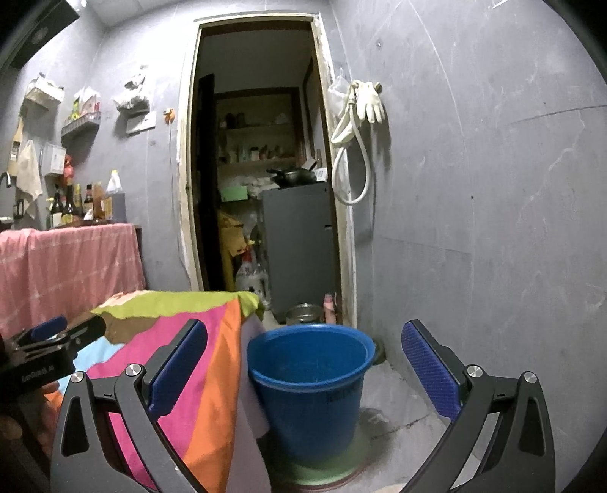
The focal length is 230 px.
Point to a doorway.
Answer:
(261,170)

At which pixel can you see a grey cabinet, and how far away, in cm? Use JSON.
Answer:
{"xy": [299, 242], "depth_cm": 136.9}

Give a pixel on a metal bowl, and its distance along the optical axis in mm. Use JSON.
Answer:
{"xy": [303, 312], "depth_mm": 1357}

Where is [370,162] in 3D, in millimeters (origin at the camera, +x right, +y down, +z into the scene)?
(304, -394, 932)

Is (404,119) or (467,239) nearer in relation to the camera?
(467,239)

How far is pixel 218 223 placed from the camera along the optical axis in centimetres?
176.9

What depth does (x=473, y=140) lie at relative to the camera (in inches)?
15.14

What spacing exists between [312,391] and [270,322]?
1.217m

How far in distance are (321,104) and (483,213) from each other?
948 mm

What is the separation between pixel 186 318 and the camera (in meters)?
0.409

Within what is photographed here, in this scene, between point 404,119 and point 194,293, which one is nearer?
point 194,293

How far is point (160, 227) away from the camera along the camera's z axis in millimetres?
886

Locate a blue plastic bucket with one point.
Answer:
(309, 382)

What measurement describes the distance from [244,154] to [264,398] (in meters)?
2.154

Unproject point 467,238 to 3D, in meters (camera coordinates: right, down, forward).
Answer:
(0.413, -0.035, 0.472)

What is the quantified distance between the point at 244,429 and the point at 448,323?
0.589m

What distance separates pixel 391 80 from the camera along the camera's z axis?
62.5 cm

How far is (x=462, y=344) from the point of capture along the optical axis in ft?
1.608

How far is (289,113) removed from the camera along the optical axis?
6.838 feet

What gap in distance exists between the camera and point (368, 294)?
42.48 inches

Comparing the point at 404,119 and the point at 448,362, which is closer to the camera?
the point at 448,362
